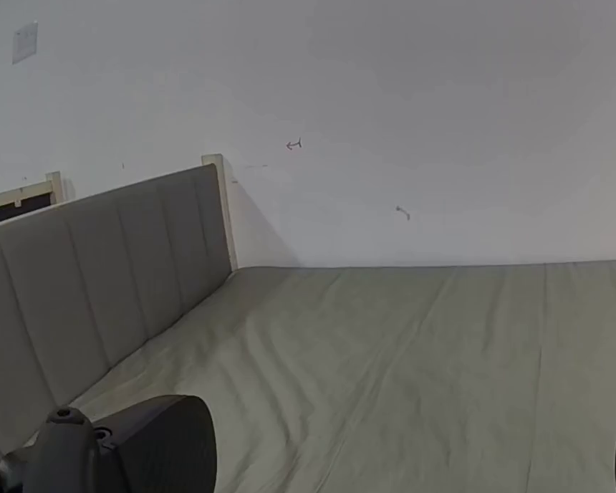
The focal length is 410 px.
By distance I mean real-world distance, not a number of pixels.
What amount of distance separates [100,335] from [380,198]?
2.779ft

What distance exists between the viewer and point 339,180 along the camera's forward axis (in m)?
1.23

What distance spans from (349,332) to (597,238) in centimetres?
83.2

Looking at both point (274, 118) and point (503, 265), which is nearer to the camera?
point (503, 265)

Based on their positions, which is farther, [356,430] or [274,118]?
[274,118]

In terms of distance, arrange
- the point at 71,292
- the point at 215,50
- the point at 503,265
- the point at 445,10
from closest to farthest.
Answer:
the point at 71,292 < the point at 445,10 < the point at 503,265 < the point at 215,50

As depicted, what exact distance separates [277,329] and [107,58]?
1.23 metres

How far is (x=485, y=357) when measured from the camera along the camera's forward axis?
694mm

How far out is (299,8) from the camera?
43.74 inches

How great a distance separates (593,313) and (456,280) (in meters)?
0.39

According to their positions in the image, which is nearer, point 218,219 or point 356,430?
point 356,430

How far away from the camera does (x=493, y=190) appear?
1.09 meters

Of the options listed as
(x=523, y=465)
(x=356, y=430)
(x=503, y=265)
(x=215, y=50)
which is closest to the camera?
(x=523, y=465)

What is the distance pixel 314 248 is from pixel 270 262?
16.9cm

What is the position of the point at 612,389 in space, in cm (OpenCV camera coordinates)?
(48.3, 25.5, 51.5)

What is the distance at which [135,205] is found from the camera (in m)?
0.93

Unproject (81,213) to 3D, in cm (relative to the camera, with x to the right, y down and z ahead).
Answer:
(-47.0, -5.6, 77.1)

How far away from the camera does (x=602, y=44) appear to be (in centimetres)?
85.5

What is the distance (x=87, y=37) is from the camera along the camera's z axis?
1.39 m

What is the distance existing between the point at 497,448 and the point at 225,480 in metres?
0.38

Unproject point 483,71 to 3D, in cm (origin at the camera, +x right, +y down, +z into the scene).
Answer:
(47.9, -50.1, 100.2)

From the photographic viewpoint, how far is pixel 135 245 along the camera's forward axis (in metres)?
0.93

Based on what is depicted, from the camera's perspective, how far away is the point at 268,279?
124.6cm
